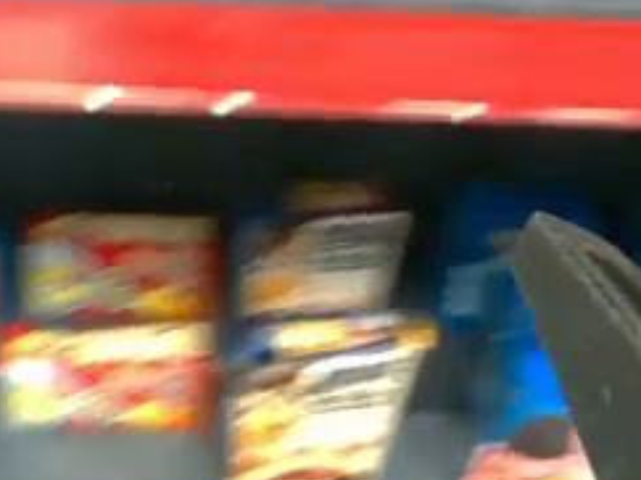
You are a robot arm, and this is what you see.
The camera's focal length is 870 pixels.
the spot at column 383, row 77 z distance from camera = 35.7 cm
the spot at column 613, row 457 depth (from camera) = 11.1 cm
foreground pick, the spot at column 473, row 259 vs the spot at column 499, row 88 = the spot at column 499, row 88
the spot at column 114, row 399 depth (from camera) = 59.4 cm
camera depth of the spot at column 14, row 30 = 32.0 cm
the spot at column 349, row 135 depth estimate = 70.9 cm
